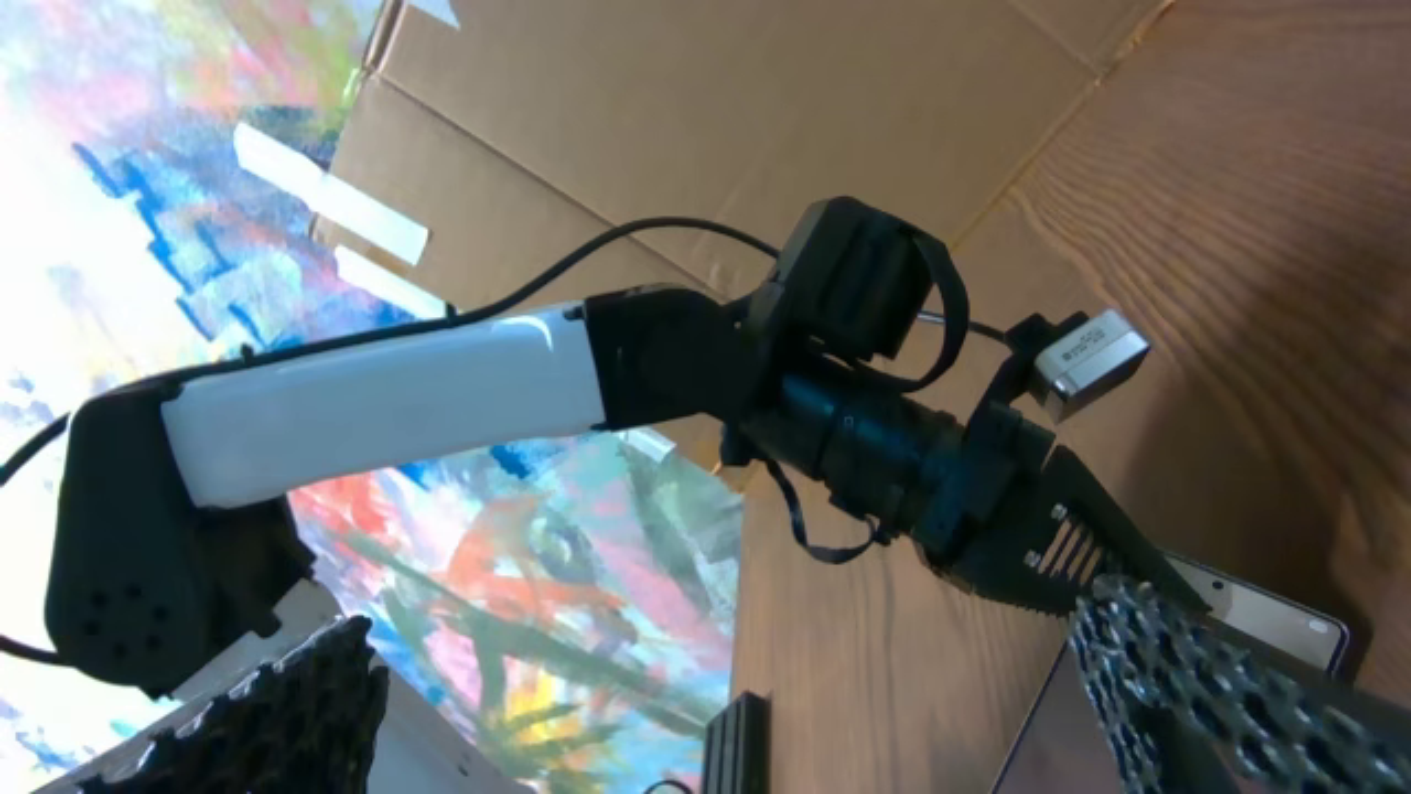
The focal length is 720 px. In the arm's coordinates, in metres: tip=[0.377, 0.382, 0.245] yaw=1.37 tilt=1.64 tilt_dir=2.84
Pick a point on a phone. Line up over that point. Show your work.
Phone: pixel (1061, 759)
Spot straight below the gripper: below the picture
Gap right in the picture ≈ -0.059 m
Gap up in the picture ≈ 0.175 m
Picture right, in the arm's axes = (cos(yaw), sin(yaw)) = (cos(1.37), sin(1.37)) = (0.199, 0.980)
Picture up, in the arm's axes = (-sin(yaw), cos(yaw)) = (-0.980, 0.199)
Move = gap right × picture right + gap up × picture up = -0.059 × (0.199, 0.980) + 0.175 × (-0.980, 0.199) = (-0.183, -0.023) m
Goal = tip + move = (0.377, 0.382) + (-0.183, -0.023) = (0.194, 0.359) m
Length of the move = √((-0.183)² + (-0.023)²) = 0.184 m
Lined up already (within 0.02 m)? 0.184 ≥ 0.02, so no
